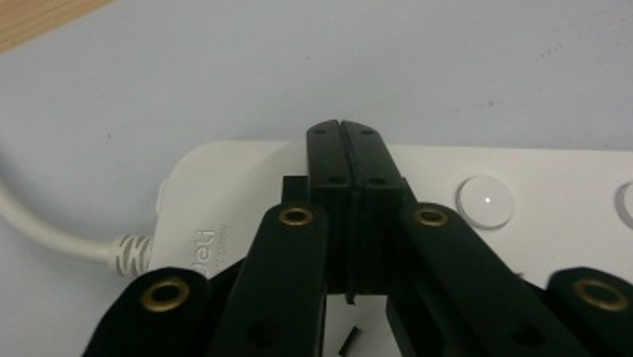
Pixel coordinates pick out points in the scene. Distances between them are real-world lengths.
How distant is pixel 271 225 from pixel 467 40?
13.8 centimetres

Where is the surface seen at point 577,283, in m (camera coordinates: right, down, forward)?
(0.040, 0.016, 0.061)

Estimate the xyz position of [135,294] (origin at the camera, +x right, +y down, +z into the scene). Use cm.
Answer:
(-2.7, 1.7, 5.9)

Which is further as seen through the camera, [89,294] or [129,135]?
[129,135]

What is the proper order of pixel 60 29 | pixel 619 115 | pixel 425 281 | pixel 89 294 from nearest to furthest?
pixel 425 281 → pixel 89 294 → pixel 619 115 → pixel 60 29

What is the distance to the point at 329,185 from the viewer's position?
0.263ft

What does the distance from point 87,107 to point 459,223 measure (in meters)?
0.15

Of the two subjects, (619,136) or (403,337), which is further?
(619,136)

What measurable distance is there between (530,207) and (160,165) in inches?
4.99

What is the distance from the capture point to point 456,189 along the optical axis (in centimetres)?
11.2

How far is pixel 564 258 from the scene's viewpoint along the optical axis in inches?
4.09

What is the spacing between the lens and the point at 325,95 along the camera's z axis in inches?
6.32

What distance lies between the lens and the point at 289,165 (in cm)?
11.3

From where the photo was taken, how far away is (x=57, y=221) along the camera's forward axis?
0.469ft

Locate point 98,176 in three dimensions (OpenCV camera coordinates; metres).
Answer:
(-0.084, -0.001, 0.150)

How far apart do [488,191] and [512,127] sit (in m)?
0.06

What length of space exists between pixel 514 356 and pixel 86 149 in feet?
0.53

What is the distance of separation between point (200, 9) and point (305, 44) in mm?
54

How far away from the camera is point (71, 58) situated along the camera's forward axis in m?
0.17

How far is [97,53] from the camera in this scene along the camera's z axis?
0.17 metres

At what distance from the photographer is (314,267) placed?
61 millimetres

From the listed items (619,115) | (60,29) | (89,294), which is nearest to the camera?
(89,294)
